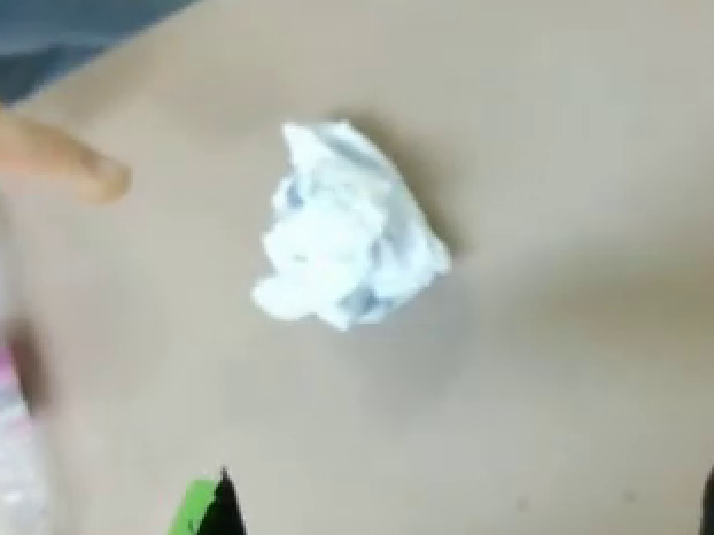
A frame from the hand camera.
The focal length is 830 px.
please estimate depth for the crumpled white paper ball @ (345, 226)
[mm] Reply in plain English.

Relative to the camera, the crumpled white paper ball @ (345, 226) sits at a depth of 208 mm.

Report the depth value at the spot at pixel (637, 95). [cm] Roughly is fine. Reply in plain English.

Along the camera's viewing axis, the spot at pixel (637, 95) is 21 cm out.

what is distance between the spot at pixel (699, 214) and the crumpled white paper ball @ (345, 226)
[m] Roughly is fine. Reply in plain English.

The Euclidean distance from the spot at pixel (699, 214) to the crumpled white paper ball @ (345, 226) measures 0.09 m.

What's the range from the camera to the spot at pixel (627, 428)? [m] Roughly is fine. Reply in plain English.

The spot at pixel (627, 428) lies at roughly 0.23 m from the camera.

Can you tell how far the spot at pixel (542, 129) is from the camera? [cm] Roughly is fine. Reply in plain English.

From the lens, the spot at pixel (542, 129) is about 22 cm away.

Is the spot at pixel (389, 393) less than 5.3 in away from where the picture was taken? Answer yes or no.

no

